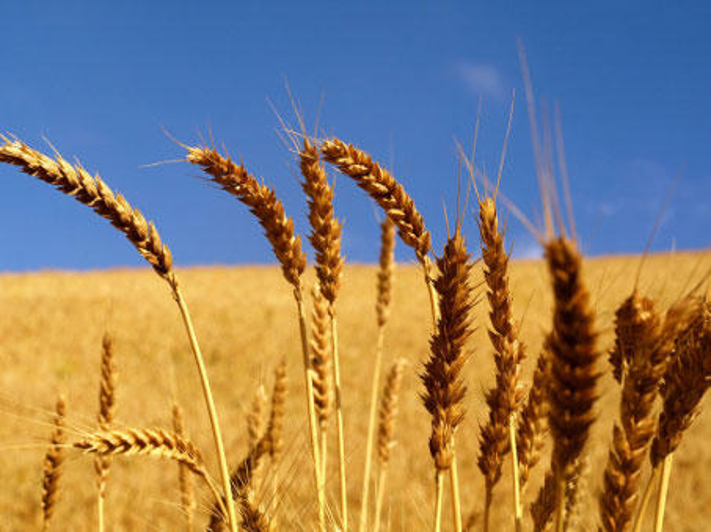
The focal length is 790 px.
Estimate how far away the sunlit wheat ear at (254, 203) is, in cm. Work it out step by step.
Edges: (186, 146), (300, 282)
Real span ≈ 9.2 cm
Span in pixels = √((300 - 186)² + (282 - 146)²) = 177 px
Depth = focal length · real span / span in pixels = 790 · 9.2 / 177 = 41.1 cm
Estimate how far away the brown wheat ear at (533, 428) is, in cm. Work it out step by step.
Edges: (548, 351), (521, 489)
Real span ≈ 7.6 cm
Span in pixels = √((548 - 521)² + (489 - 351)²) = 141 px
Depth = focal length · real span / span in pixels = 790 · 7.6 / 141 = 42.6 cm
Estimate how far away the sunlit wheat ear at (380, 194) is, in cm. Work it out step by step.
Edges: (323, 140), (429, 253)
Real span ≈ 8.3 cm
Span in pixels = √((429 - 323)² + (253 - 140)²) = 155 px
Depth = focal length · real span / span in pixels = 790 · 8.3 / 155 = 42.3 cm
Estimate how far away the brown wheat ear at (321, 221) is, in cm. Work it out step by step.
Edges: (309, 139), (332, 304)
Real span ≈ 9.2 cm
Span in pixels = √((332 - 309)² + (304 - 139)²) = 167 px
Depth = focal length · real span / span in pixels = 790 · 9.2 / 167 = 43.5 cm
